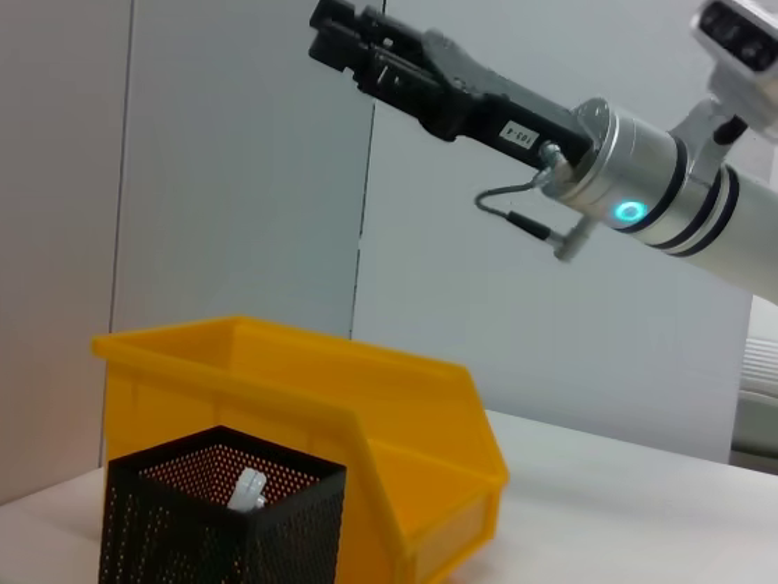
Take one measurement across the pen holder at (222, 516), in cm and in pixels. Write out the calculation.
True size ≈ 9.7 cm
Edges: (105, 505), (342, 505)
Size in pixels = 342 - 105 = 237 px
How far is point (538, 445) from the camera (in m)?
0.798
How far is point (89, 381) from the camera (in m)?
0.613
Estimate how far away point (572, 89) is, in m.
0.876
